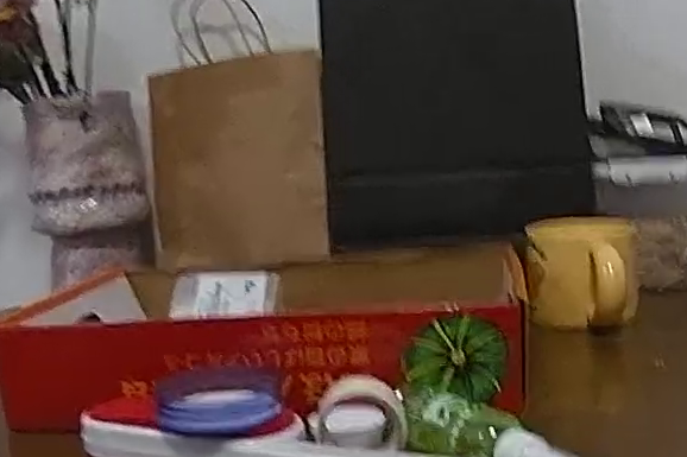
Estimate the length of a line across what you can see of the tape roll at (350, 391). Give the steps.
True size: about 4.3 cm
Opposite edges: (318, 407), (404, 413)
Size in pixels = sqrt((404 - 318)^2 + (413 - 407)^2) = 86 px
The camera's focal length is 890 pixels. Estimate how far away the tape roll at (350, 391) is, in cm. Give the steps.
Depth = focal length * true size / size in pixels = 890 * 4.3 / 86 = 44.5 cm
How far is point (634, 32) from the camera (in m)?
0.876
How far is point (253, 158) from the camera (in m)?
0.927
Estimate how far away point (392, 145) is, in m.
0.849
